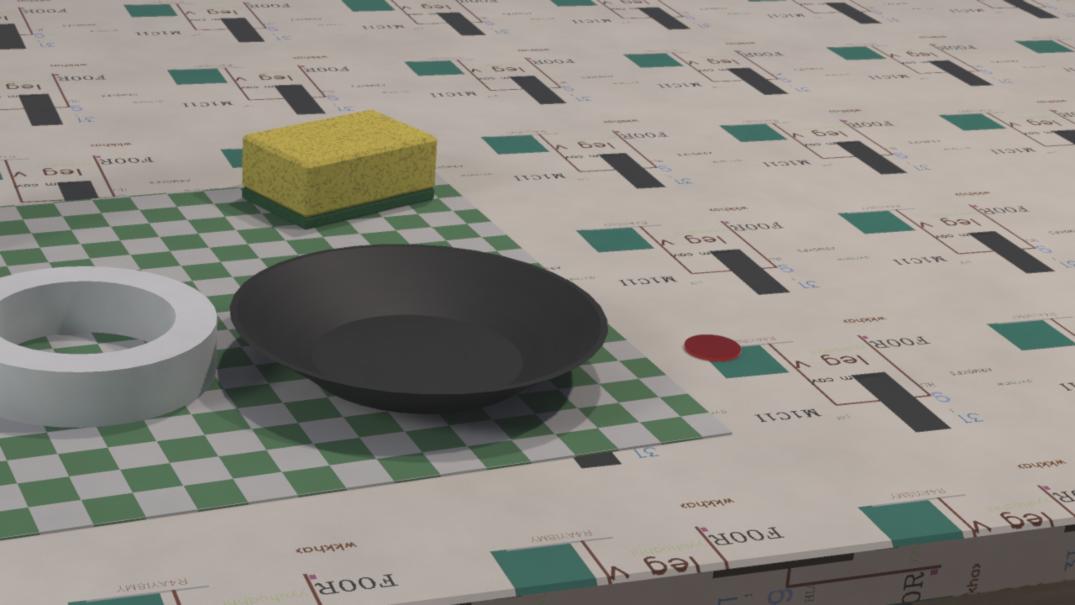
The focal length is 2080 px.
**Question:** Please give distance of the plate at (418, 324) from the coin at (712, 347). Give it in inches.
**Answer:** 5 in

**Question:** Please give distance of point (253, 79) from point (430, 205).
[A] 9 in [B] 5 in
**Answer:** A

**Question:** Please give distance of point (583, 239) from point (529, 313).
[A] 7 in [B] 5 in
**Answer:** B

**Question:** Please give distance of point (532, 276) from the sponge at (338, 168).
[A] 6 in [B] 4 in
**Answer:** A

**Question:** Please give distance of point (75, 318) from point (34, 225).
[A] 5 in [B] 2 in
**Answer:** A

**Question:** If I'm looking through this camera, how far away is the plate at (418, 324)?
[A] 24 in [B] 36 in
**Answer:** B

